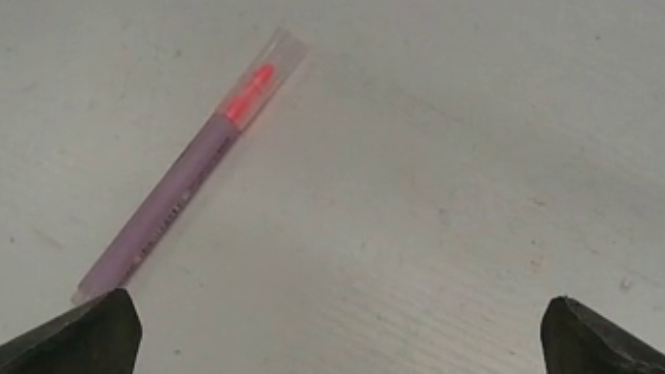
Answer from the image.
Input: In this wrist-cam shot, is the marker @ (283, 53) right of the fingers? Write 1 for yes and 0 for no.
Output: 0
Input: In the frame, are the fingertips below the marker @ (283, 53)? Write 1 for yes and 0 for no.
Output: 1.
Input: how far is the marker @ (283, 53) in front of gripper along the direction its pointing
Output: 15 centimeters.
